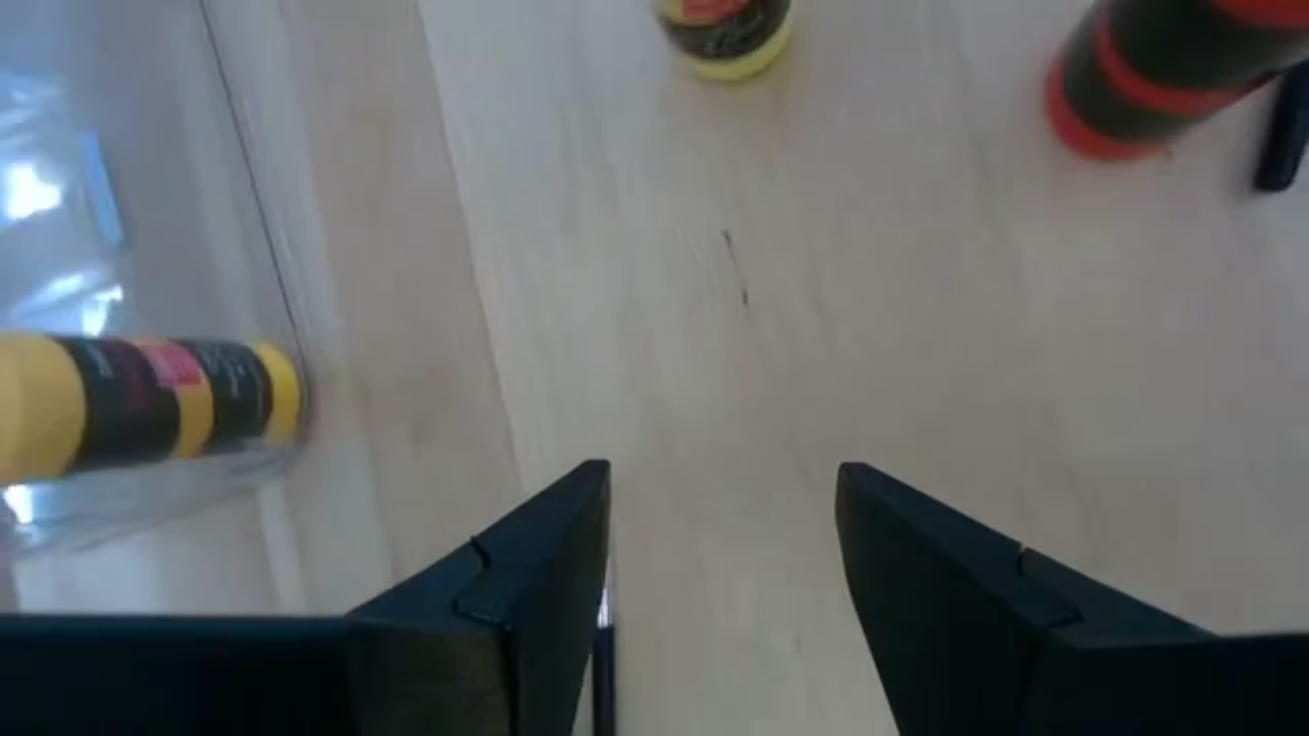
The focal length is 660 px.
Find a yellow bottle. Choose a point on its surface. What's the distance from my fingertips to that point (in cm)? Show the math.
Where the fingertips would meet: pixel (722, 490), depth ≈ 11.0 cm
Yellow bottle: pixel (154, 399), depth ≈ 16.0 cm
Forward = object depth - fingertip depth = 16.0 - 11.0 = 5.0 cm
Right of the fingertips ≈ -13.4 cm
Down from the fingertips ≈ -1.3 cm
Distance = √(forward² + right² + down²) = √(5.0² + (-13.4)² + (-1.3)²) = 14.4 cm
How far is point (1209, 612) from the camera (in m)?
0.149
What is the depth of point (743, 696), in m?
0.175
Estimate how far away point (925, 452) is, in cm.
16.4
